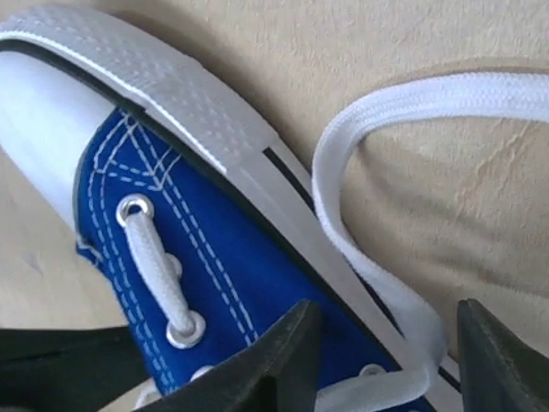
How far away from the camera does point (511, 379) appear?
3.28 inches

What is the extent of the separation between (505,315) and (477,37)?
7.7cm

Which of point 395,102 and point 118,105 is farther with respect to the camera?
point 118,105

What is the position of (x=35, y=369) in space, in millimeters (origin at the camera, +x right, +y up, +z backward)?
(-84, -59, -220)

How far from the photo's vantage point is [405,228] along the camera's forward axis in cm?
16.0

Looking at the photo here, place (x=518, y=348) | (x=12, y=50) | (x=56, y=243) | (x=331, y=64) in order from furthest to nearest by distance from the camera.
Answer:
1. (x=56, y=243)
2. (x=12, y=50)
3. (x=331, y=64)
4. (x=518, y=348)

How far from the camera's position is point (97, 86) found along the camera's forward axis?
0.17 meters

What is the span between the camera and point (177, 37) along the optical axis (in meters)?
0.19

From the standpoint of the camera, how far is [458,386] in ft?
0.49

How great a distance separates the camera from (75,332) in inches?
8.99

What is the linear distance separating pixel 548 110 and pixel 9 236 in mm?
323

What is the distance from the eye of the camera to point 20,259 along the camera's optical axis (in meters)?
0.37

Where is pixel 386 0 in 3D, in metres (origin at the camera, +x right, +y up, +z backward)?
(0.026, 0.047, -0.133)

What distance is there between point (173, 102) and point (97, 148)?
0.084 feet

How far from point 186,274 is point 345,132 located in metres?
0.06

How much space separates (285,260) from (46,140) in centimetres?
7.8

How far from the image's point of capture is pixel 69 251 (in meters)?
0.32

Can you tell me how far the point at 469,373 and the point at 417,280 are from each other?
2.24 inches

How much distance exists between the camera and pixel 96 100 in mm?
170

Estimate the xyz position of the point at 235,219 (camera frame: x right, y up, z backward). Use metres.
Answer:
(-0.009, -0.004, -0.154)

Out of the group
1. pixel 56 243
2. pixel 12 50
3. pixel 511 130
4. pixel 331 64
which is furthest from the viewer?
pixel 56 243

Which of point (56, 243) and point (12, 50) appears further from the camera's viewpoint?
point (56, 243)

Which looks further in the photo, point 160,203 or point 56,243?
point 56,243
